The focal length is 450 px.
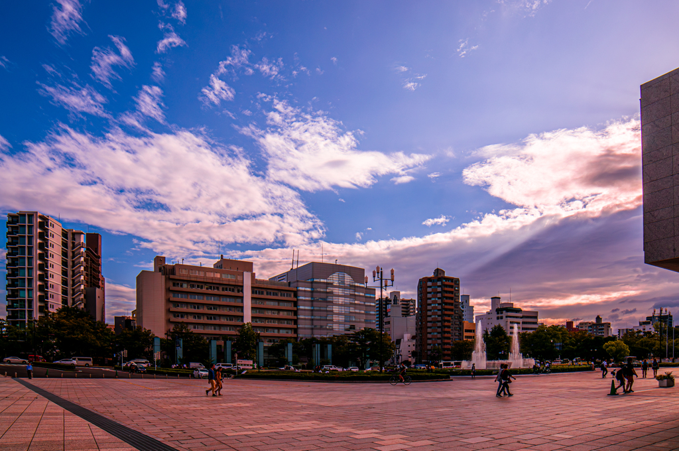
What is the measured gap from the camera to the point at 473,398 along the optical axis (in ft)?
80.4

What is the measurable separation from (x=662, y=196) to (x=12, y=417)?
27.4 m

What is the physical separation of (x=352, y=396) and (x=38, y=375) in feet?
130

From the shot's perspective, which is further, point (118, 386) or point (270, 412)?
point (118, 386)

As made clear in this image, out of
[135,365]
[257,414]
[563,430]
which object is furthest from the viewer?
[135,365]

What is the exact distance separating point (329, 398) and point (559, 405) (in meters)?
11.4

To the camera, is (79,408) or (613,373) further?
(613,373)

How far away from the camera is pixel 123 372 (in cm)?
5819

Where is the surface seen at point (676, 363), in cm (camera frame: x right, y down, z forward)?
(5438, 2234, 7244)

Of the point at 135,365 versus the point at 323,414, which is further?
the point at 135,365

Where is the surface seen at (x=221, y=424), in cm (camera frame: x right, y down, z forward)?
(-404, 678, 1530)

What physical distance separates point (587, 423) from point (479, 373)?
115ft

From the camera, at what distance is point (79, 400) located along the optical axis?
23.1 metres

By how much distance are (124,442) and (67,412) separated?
7621 mm

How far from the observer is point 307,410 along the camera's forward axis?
63.6 ft

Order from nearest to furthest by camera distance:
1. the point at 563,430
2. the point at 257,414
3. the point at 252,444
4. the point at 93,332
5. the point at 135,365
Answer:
the point at 252,444 → the point at 563,430 → the point at 257,414 → the point at 135,365 → the point at 93,332

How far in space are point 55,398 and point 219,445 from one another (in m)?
17.0

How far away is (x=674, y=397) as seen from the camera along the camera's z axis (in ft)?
76.3

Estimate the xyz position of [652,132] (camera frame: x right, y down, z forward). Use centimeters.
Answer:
(1453, -430, 2083)

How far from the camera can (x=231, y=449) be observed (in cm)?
1140

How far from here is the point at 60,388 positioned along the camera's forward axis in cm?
3036

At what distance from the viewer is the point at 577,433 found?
13641 mm

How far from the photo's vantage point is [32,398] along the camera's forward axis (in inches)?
895
